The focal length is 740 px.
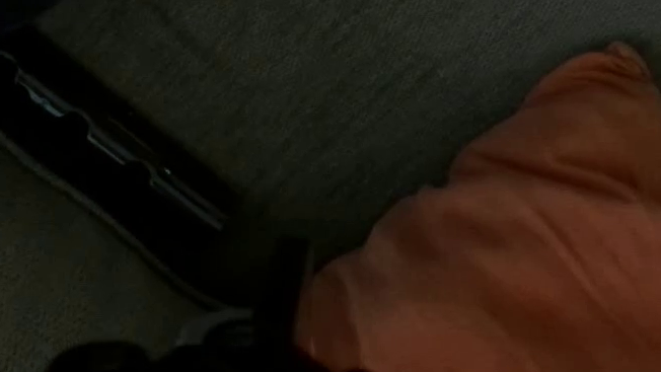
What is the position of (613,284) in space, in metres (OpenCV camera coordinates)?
(0.125, 0.043, 0.321)

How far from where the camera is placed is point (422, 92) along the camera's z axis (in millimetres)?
436

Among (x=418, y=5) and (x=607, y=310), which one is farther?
(x=418, y=5)

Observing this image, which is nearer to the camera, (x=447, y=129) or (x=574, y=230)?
(x=574, y=230)

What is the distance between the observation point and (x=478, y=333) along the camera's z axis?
0.311 meters

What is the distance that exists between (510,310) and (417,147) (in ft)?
0.522

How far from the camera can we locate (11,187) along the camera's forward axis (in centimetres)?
42.3

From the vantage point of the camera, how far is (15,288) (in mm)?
383

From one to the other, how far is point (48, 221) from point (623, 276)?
30.4 centimetres

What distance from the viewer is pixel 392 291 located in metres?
0.338

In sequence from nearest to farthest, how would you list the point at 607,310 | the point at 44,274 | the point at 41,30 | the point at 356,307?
the point at 607,310 < the point at 356,307 < the point at 44,274 < the point at 41,30

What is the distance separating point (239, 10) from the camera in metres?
0.421

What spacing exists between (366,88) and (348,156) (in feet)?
0.150

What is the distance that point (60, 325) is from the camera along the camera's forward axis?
384 mm

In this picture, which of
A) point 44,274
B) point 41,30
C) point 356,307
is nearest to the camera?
point 356,307

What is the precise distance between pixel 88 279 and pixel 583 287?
259mm

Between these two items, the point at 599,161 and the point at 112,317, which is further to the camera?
the point at 112,317

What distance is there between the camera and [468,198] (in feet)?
1.180

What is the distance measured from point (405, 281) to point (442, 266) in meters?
0.018

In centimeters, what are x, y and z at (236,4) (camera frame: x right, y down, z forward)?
(-5.2, -10.2, 42.0)

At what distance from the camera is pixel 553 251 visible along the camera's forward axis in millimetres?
328

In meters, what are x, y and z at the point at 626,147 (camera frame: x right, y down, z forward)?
(0.149, -0.019, 0.367)

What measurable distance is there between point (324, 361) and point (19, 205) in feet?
0.651
